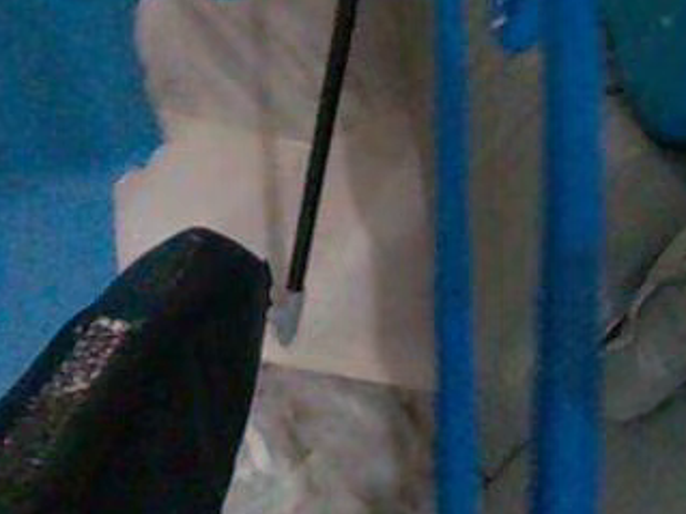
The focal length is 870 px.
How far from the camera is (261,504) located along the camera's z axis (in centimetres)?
83.3

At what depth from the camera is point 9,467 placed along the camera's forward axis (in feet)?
0.210

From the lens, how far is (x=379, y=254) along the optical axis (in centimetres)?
102.1

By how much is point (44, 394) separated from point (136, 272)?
0.021 m

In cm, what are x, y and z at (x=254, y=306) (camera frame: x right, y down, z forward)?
(-0.9, 0.5, 9.8)

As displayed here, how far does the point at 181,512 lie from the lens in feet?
0.263

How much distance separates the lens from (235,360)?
0.092 m

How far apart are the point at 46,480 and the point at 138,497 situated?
0.010 metres

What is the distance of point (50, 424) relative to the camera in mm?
67

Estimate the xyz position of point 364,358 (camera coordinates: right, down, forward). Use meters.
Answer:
(0.026, 0.108, 0.941)

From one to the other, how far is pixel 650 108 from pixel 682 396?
19.2 cm

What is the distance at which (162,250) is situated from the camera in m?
0.094

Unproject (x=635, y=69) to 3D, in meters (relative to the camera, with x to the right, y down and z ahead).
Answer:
(0.201, -0.129, 0.574)

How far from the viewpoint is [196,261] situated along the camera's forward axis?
0.090 m

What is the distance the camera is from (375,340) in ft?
3.135
